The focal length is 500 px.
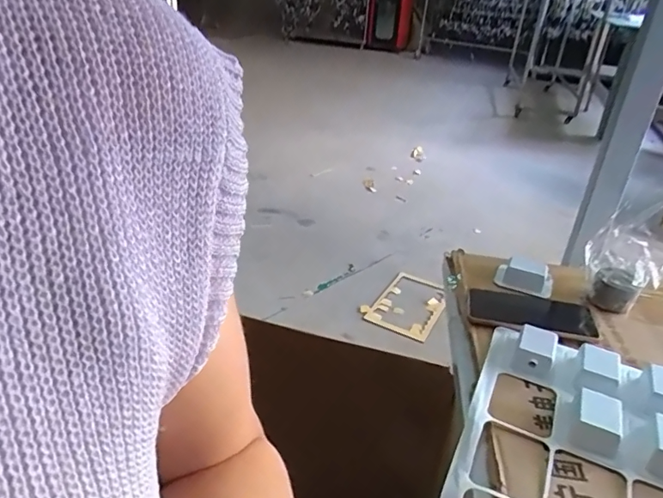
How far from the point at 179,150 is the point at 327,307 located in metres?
1.530

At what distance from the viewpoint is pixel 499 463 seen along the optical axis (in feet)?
1.568

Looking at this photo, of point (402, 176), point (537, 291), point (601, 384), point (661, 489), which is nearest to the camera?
point (661, 489)

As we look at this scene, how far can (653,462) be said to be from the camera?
476 millimetres

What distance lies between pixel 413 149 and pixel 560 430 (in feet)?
7.752

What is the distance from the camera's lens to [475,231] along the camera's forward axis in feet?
7.100

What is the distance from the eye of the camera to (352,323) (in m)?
1.629

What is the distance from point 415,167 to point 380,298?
1.049 metres

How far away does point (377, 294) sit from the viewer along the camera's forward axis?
1.728m

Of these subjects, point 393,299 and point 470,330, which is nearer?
point 470,330

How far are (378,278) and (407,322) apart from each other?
253mm

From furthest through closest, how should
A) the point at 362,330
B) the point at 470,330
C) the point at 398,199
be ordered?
the point at 398,199 > the point at 362,330 > the point at 470,330

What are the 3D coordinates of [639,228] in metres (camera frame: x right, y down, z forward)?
(0.472, -0.031, 0.770)

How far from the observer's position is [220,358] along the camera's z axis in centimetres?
27.6

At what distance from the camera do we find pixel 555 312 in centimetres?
71.7

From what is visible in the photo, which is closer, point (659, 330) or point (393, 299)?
point (659, 330)

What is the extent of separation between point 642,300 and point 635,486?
36.1 centimetres

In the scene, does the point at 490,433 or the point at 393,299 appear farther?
the point at 393,299

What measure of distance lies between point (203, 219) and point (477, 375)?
47.7 cm

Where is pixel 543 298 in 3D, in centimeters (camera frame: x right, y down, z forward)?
(30.5, 7.1, 72.5)

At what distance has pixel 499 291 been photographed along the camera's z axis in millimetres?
745

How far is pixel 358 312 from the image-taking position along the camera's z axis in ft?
5.395

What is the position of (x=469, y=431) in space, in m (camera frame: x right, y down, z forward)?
(0.139, 0.184, 0.506)
